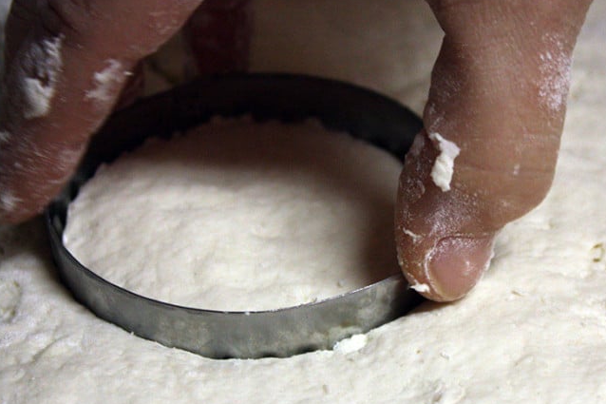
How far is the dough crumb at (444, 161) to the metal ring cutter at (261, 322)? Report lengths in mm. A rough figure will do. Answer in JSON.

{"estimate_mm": 44}

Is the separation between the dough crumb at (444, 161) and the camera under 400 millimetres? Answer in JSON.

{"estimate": true}

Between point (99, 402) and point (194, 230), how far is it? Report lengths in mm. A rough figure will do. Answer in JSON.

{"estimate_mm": 44}

